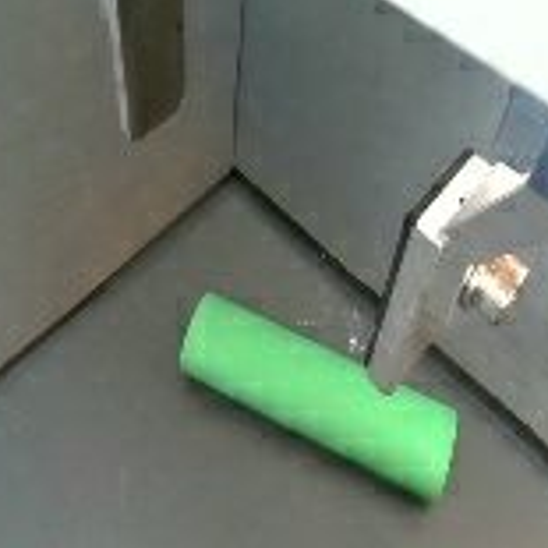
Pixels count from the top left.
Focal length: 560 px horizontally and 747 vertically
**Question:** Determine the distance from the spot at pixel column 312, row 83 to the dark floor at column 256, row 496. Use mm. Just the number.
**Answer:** 216

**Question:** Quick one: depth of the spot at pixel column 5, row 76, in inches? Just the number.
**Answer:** 12.6

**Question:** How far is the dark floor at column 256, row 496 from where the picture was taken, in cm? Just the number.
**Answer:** 29.5

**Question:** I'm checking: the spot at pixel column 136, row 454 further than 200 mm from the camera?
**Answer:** Yes

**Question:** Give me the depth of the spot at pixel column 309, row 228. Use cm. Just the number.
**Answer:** 38.6

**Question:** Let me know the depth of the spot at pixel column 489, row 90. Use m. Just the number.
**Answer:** 0.347

